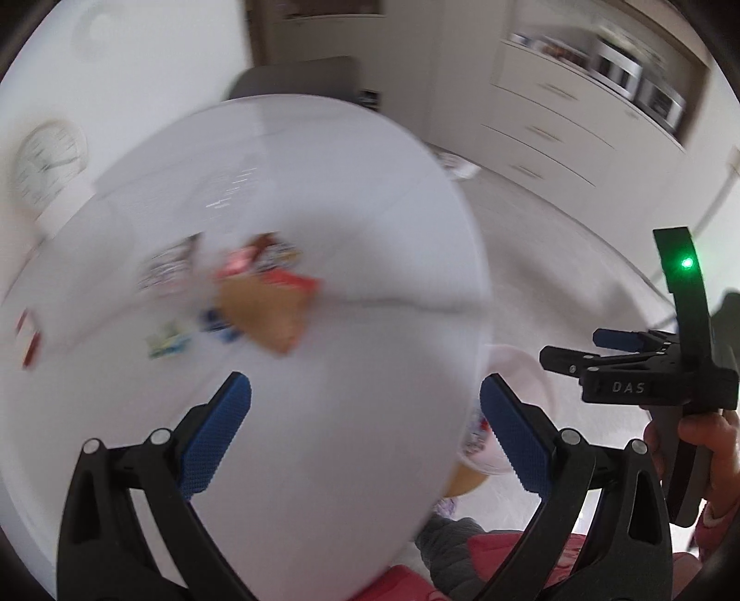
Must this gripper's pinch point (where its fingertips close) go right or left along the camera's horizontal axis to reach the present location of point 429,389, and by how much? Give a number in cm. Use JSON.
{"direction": "right", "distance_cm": 6.1}

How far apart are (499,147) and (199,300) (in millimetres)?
1883

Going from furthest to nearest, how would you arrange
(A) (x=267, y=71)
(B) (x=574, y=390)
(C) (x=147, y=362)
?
(B) (x=574, y=390) → (A) (x=267, y=71) → (C) (x=147, y=362)

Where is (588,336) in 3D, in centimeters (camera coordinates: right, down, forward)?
(110.2, 17.4, 108.3)

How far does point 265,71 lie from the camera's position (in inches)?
26.66

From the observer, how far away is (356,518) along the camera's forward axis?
0.633 feet

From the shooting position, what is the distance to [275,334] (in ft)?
0.76

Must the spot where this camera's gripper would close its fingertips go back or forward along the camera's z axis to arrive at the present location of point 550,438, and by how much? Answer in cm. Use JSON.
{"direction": "back", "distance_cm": 6.7}

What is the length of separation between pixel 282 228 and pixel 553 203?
6.119ft

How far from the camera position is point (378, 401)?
24.9 cm

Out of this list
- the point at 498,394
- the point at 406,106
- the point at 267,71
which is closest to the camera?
the point at 498,394

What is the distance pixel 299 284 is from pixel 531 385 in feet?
1.69

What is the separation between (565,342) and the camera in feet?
3.51

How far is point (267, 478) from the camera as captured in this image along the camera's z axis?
0.682 feet

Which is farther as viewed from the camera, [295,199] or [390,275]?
[295,199]

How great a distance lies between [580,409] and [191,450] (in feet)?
4.46

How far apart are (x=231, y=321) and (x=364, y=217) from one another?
22.2 centimetres

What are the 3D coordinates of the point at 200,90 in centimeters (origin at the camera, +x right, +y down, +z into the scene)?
(-53.8, -68.7, 61.4)

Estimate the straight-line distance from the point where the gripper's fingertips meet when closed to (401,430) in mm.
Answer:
136

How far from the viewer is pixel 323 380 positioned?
0.26m

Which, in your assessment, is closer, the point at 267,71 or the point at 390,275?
the point at 390,275

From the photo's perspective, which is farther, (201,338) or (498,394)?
(201,338)

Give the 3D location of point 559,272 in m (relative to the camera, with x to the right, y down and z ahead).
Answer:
(1.042, -0.156, 1.271)

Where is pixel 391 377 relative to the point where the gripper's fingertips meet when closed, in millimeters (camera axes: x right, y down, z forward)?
(24, 36, 131)

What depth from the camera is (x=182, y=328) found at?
0.28 m

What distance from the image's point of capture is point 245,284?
0.23m

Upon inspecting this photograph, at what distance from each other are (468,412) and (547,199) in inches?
73.45
